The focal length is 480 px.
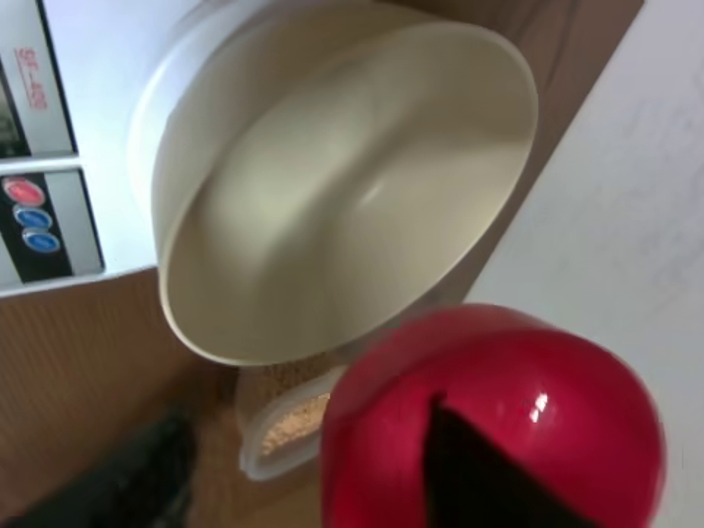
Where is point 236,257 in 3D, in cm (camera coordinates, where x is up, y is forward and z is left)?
(0.3, 24.4, 6.0)

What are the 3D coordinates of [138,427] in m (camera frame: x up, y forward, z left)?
(-0.151, 0.421, 0.197)

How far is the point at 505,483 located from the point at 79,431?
0.407 metres

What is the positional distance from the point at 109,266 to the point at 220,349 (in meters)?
0.084

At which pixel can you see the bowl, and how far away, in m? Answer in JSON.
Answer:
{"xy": [336, 191], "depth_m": 0.265}

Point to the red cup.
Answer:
(492, 418)

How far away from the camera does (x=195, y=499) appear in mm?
645

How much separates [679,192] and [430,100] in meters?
0.268

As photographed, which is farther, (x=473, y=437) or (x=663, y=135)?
(x=663, y=135)

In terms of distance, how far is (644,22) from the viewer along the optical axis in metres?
0.367

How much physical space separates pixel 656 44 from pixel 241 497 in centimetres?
77.6

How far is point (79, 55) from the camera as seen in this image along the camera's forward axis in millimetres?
161

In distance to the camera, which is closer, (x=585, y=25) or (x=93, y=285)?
(x=93, y=285)

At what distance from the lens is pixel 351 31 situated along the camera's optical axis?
0.136m

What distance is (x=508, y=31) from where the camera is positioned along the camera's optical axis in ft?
1.001

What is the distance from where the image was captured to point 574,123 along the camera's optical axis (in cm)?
43.2

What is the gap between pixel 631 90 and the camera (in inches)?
15.27

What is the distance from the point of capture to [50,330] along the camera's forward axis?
0.906ft

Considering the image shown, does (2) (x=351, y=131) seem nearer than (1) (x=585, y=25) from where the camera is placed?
Yes
